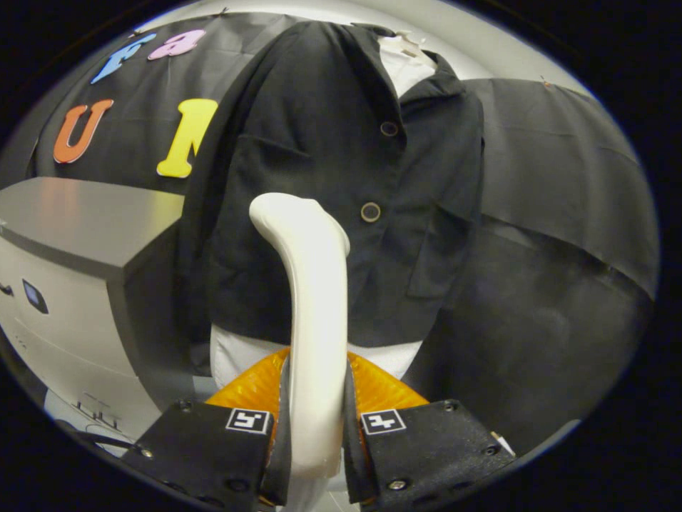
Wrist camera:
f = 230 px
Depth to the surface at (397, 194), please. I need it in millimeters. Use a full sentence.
The depth of the surface at (397, 194) is 264 millimeters.
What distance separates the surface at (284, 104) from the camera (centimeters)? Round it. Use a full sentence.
The surface at (284, 104) has a depth from the camera of 19 centimeters.
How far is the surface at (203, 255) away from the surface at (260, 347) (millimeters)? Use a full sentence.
Going straight from the surface at (203, 255) to the surface at (260, 347) covers 154 millimeters.
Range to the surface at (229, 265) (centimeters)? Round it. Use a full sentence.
The depth of the surface at (229, 265) is 23 centimeters.
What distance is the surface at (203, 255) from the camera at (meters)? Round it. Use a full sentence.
The surface at (203, 255) has a depth from the camera of 0.25 meters.
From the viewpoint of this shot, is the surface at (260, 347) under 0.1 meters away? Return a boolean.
False
